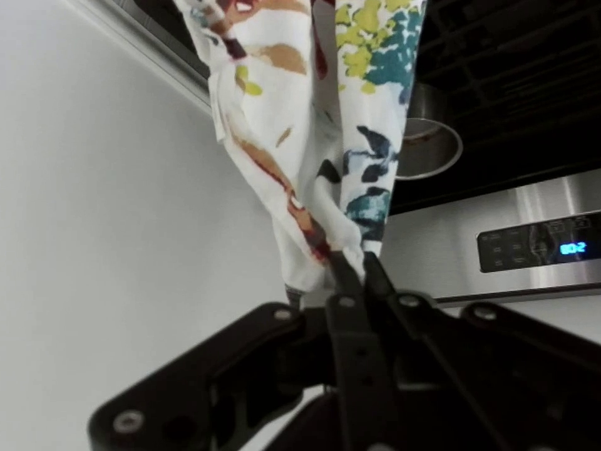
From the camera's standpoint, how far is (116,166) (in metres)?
0.621

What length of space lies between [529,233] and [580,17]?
0.952 ft

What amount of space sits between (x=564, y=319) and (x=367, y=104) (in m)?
0.682

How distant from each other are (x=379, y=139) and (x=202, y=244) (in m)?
0.580

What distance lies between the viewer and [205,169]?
75.5 centimetres

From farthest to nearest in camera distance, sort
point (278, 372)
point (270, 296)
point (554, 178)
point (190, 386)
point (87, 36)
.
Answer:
point (270, 296)
point (554, 178)
point (87, 36)
point (278, 372)
point (190, 386)

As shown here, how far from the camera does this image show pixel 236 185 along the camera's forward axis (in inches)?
31.67

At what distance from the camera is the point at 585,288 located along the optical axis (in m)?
0.646

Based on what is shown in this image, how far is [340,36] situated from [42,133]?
515mm

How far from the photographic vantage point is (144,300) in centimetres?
61.0

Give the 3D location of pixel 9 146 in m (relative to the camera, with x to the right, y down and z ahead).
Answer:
(-0.339, -0.092, 0.515)

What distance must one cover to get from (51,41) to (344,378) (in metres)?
0.655

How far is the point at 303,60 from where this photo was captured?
14.7 centimetres

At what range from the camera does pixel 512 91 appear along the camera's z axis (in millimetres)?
675

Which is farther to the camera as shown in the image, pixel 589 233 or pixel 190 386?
pixel 589 233

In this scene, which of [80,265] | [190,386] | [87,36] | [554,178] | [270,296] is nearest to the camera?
[190,386]

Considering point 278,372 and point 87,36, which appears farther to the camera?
point 87,36

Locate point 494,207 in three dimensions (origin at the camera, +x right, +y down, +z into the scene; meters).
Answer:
(0.300, -0.028, 0.738)

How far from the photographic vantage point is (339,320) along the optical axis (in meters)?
0.118

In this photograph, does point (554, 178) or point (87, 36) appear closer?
point (87, 36)

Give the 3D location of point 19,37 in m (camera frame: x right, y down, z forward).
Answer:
(-0.349, -0.234, 0.552)

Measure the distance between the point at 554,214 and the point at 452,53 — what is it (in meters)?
0.275

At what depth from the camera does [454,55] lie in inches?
24.88
